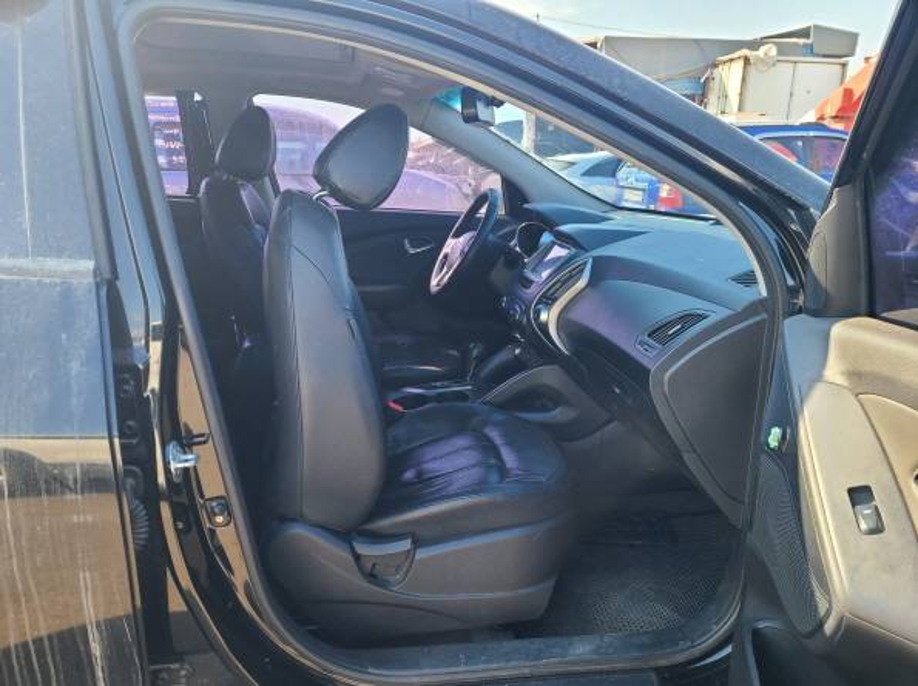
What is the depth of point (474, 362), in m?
1.974
